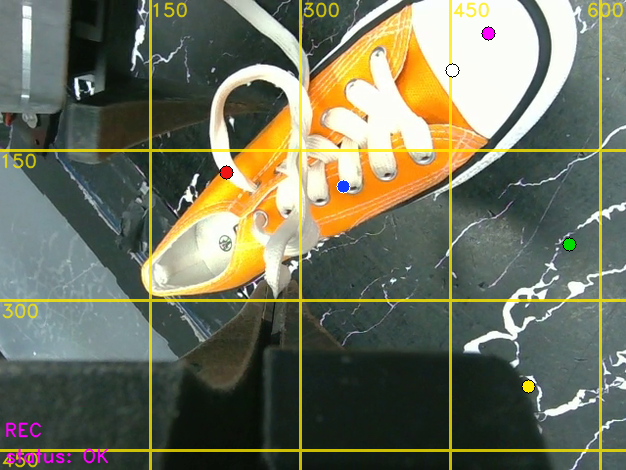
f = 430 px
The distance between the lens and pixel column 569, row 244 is 0.204 m.
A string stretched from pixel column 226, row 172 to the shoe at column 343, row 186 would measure 0.058 m.
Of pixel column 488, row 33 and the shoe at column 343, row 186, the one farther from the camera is the shoe at column 343, row 186.
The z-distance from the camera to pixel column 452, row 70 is 0.165 m.
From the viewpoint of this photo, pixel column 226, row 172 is 0.205 m away.
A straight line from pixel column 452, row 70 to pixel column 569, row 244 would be 0.104 m long.
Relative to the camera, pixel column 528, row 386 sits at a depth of 0.235 m.
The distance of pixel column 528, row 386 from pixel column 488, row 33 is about 0.183 m.
